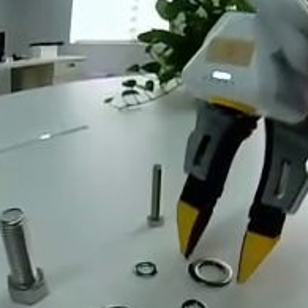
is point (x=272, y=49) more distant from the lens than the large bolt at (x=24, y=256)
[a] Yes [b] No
[b] No
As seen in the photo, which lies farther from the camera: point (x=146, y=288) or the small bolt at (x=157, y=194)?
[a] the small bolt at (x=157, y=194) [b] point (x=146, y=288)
[a] the small bolt at (x=157, y=194)
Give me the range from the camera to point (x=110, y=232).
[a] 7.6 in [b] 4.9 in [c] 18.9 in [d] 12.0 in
[d] 12.0 in
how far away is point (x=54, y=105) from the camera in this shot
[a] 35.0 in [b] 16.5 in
[a] 35.0 in
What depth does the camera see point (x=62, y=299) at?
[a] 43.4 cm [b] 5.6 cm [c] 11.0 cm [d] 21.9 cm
[d] 21.9 cm
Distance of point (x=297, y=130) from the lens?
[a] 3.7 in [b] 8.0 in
[b] 8.0 in
